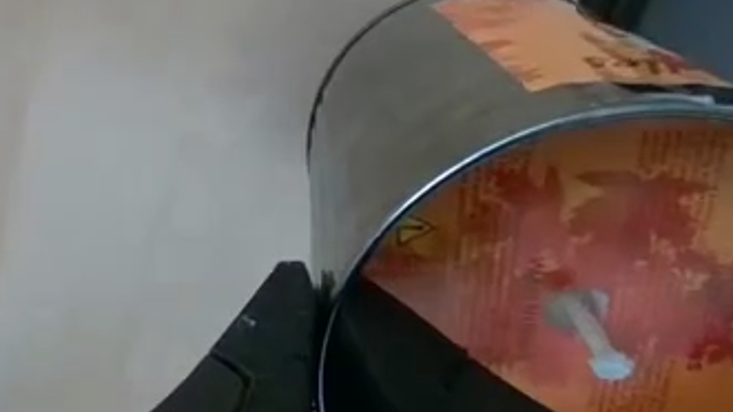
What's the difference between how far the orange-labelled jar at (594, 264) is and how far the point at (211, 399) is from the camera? Estimated 58 mm.
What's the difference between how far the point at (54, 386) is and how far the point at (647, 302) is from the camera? Estimated 82 mm.
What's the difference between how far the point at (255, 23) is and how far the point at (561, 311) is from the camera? Estimated 56 mm.
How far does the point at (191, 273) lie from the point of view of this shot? Around 204 mm.
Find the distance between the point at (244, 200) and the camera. Close to 201 mm.
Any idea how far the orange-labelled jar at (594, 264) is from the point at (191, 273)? It's about 120 mm.
